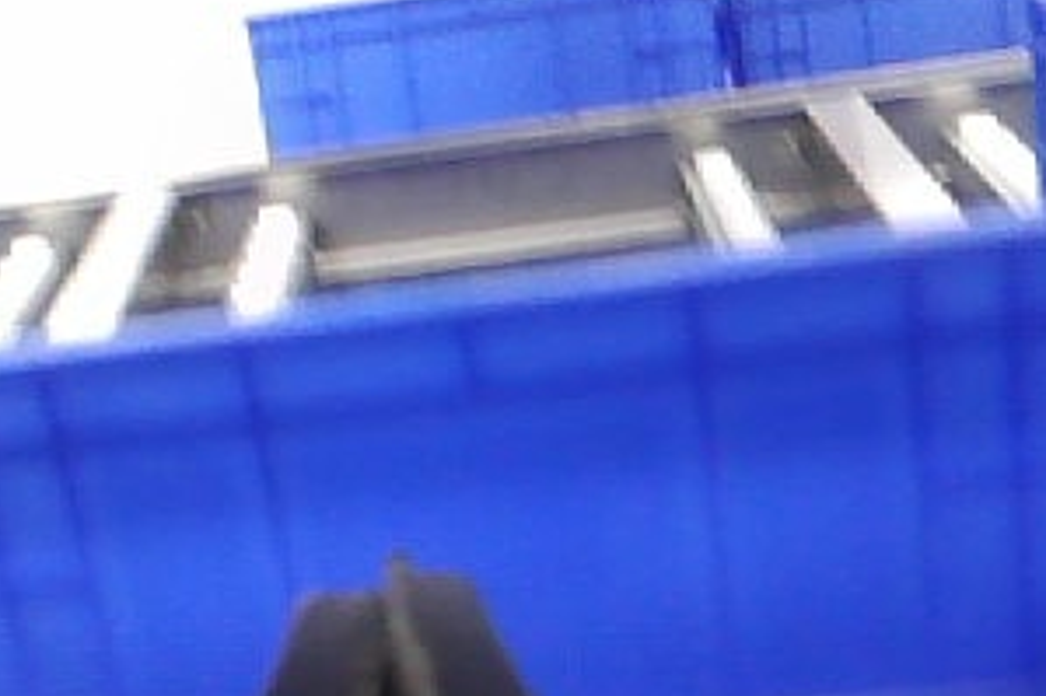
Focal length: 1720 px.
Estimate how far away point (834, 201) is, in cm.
115.6
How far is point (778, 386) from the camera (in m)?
0.529
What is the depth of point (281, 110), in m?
1.601
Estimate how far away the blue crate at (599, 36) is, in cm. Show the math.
Physical size ≈ 41.6 cm
Edges: (261, 88), (711, 23)
Size in pixels = √((711 - 261)² + (88 - 23)²) = 455 px
Depth = focal length × physical size / size in pixels = 1720 × 41.6 / 455 = 157.3 cm
